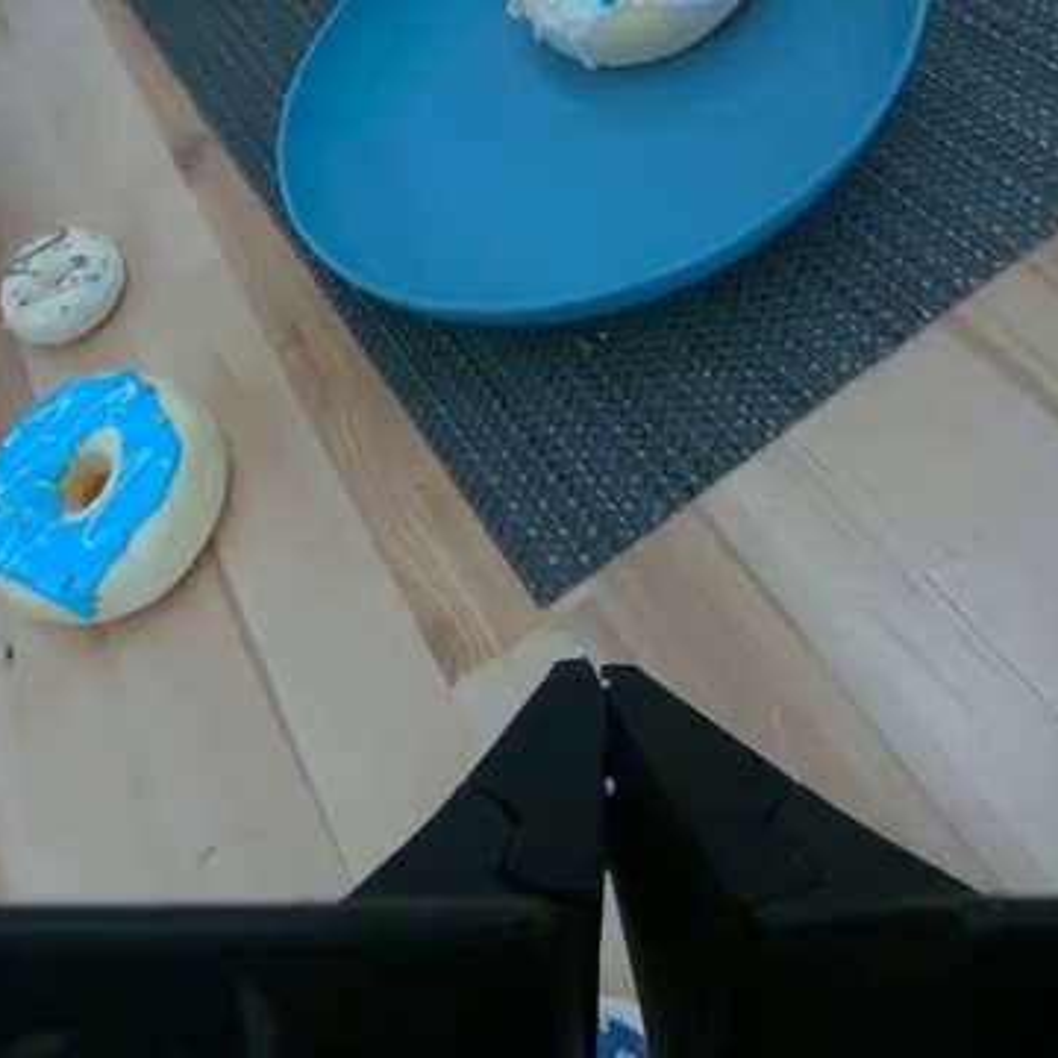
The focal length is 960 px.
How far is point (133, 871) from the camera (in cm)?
25.4
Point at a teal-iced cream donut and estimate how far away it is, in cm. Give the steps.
Pixel: (101, 489)
Edge pixels: (26, 609), (173, 389)
Apparent size = sqrt((173 - 26)**2 + (609 - 389)**2) = 265 px
Real size ~ 7.7 cm
Depth = focal length * real size / apparent size = 960 * 7.7 / 265 = 27.9 cm
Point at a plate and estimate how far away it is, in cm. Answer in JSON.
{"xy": [518, 189], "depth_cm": 30.3}
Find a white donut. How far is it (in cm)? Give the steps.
Pixel: (63, 289)
Edge pixels: (16, 332), (109, 238)
Apparent size = sqrt((109 - 16)**2 + (332 - 238)**2) = 132 px
Real size ~ 4.9 cm
Depth = focal length * real size / apparent size = 960 * 4.9 / 132 = 35.6 cm
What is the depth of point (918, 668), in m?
0.209
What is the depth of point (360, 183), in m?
0.317
